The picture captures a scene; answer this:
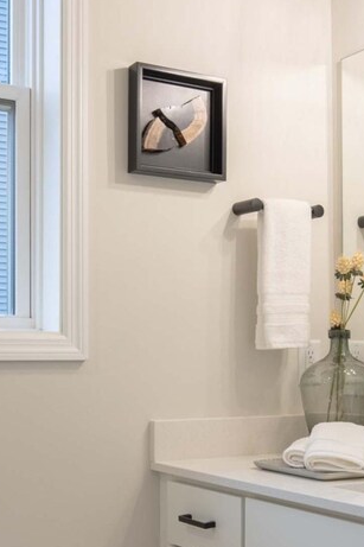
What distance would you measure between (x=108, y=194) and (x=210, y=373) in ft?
1.65

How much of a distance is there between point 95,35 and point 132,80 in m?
0.13

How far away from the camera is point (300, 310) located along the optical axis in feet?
7.08

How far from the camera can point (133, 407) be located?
204cm

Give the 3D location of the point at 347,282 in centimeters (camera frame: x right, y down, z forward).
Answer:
(41, 2, 218)

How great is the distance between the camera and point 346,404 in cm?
209

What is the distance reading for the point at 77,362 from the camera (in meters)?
1.97

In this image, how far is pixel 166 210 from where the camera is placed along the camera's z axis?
2.13 m

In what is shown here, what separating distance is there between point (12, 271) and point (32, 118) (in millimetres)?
365

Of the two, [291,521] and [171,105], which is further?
[171,105]

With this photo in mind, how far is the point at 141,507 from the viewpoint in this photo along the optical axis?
2032mm

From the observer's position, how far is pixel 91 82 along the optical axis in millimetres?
2053

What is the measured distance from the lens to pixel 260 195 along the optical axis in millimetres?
2281

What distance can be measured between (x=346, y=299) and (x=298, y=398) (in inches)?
12.1

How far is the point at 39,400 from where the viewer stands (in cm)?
192

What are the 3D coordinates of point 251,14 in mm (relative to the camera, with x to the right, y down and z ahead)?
(179, -659, 2312)

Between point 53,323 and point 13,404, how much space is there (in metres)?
0.21

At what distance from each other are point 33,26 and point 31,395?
870 millimetres

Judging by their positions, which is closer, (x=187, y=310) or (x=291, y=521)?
(x=291, y=521)

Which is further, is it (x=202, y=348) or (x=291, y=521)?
(x=202, y=348)

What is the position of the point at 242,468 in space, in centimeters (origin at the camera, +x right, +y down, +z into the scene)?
(14, 43, 193)
